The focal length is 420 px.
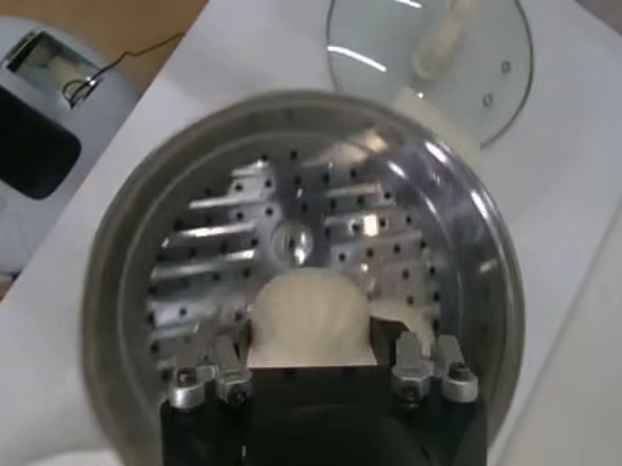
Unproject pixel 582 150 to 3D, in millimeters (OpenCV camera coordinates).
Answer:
(373, -114, 584)

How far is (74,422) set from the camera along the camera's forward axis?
439 mm

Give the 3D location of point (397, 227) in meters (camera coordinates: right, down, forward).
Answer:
(0.072, -0.005, 0.356)

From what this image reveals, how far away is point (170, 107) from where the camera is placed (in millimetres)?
492

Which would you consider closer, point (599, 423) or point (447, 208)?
point (447, 208)

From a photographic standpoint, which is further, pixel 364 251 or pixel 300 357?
pixel 364 251

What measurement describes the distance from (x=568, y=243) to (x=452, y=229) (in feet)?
1.059

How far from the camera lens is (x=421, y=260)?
35.4 cm

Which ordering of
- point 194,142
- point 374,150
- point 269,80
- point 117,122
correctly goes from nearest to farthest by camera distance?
point 194,142 → point 374,150 → point 269,80 → point 117,122

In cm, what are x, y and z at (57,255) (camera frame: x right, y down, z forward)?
(-27.9, 2.4, 45.3)

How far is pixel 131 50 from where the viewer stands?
4.034 ft

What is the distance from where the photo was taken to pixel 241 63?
511mm

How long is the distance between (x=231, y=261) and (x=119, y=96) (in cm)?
87.2

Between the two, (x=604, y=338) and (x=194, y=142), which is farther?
(x=604, y=338)

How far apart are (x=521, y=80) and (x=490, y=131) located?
0.289ft

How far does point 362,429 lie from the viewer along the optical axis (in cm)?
12.8

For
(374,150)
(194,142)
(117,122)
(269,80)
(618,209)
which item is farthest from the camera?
(117,122)

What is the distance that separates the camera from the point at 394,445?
122 mm

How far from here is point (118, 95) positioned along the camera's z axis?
1.019 m

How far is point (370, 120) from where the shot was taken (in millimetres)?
309

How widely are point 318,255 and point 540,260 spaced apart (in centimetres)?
35.9

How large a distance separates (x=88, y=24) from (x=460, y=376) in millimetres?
1440

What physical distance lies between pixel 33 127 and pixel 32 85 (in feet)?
0.662
